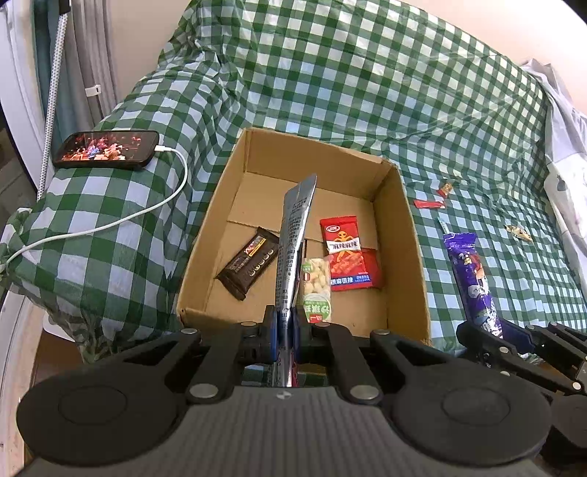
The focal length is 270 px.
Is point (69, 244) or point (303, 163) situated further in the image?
point (303, 163)

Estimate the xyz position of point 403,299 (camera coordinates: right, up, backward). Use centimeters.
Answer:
(16.0, -7.3, -34.1)

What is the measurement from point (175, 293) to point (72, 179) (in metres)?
0.219

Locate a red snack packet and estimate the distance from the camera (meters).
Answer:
(349, 253), 0.417 meters

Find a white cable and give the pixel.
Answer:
(147, 211)

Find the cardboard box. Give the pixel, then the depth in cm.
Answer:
(416, 257), 33.4 cm

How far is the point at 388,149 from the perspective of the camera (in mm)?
680

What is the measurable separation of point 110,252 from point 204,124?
13.46 inches

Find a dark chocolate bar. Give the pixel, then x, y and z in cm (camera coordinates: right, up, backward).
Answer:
(250, 262), at (-5.0, -2.4, -38.0)

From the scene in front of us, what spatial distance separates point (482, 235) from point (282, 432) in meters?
0.732

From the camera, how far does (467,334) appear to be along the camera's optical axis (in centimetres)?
16.1

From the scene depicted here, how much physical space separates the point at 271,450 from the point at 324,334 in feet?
0.203

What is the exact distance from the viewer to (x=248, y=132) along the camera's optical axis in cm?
43.8

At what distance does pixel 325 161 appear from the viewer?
471 mm

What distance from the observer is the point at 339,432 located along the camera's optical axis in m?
0.046

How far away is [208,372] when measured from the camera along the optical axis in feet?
0.218

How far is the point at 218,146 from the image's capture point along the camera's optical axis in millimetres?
574

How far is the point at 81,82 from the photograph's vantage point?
19.75 inches

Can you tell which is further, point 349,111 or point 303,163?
point 349,111

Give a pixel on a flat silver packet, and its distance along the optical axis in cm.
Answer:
(294, 242), 14.9 cm

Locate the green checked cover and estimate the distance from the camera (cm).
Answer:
(367,84), 60.6 cm

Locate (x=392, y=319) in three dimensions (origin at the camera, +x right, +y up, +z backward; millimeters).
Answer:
(153, -106, -360)

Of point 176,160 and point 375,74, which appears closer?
point 176,160
